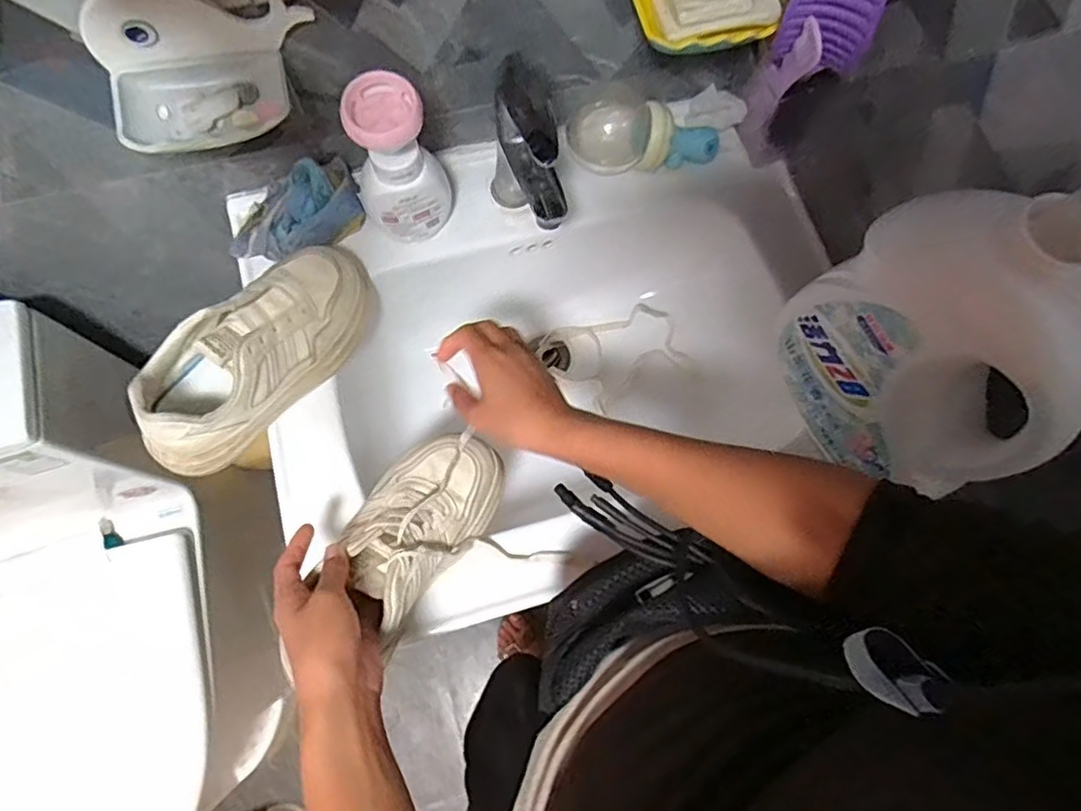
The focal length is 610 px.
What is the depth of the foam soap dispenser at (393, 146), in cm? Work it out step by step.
Edges: (364, 72), (424, 239)
Physical span across the line of sight ~ 16.5 cm
Span in the image = sqrt((424 - 364)**2 + (239 - 72)**2) = 177 px
Distance = focal length * physical span / span in the image = 610 * 16.5 / 177 = 56.9 cm
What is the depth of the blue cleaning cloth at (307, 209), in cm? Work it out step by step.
Edges: (231, 249), (363, 206)
Physical span across the line of sight ~ 13.7 cm
Span in the image = sqrt((363 - 231)**2 + (249 - 206)**2) = 139 px
Distance = focal length * physical span / span in the image = 610 * 13.7 / 139 = 60.1 cm
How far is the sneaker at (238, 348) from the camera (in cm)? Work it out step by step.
Edges: (345, 247), (165, 469)
Physical span across the line of sight ~ 25.6 cm
Span in the image = sqrt((345 - 165)**2 + (469 - 247)**2) = 286 px
Distance = focal length * physical span / span in the image = 610 * 25.6 / 286 = 54.6 cm
